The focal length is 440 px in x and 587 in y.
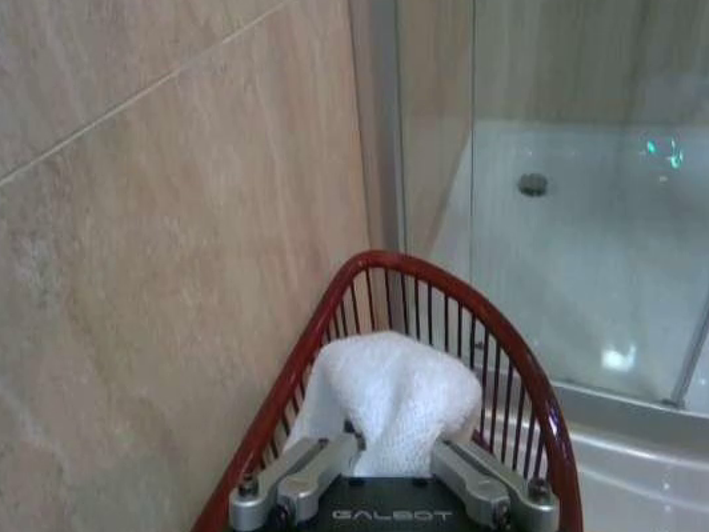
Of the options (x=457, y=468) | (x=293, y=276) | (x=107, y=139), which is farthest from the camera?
(x=293, y=276)

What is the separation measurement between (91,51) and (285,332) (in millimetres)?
232

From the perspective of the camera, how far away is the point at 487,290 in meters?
0.580

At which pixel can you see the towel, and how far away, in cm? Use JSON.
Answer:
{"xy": [393, 395], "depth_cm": 16.4}

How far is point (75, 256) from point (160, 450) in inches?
4.37

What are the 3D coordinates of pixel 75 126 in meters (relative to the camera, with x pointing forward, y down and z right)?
(0.204, -0.049, -0.130)

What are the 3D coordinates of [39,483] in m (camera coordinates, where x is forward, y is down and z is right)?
(0.204, 0.078, -0.150)

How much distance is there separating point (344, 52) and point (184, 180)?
0.229 m

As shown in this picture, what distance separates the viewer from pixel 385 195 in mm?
525

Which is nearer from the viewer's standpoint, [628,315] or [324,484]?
[324,484]

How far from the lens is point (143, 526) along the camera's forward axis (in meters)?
0.265

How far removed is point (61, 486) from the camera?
0.214m

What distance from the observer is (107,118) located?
8.58 inches

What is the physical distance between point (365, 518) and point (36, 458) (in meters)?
0.172

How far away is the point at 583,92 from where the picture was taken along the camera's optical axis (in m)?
0.441

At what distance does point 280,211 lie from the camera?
1.206ft

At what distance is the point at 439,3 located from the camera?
44.9cm

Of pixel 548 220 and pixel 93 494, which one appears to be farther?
pixel 548 220
